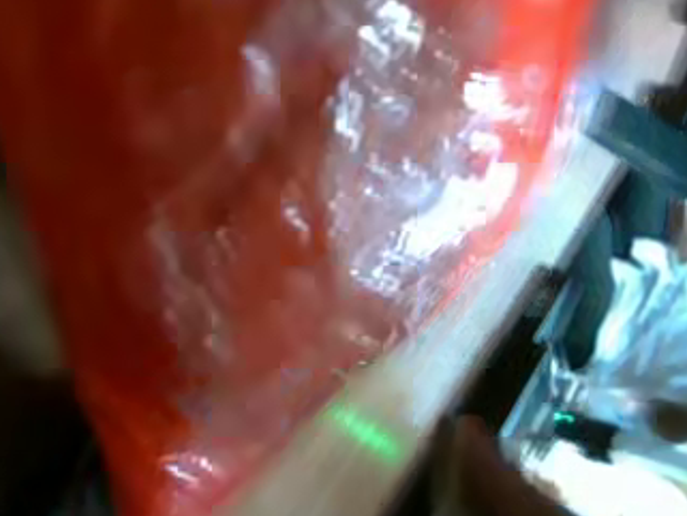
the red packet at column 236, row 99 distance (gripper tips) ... 0.05 m
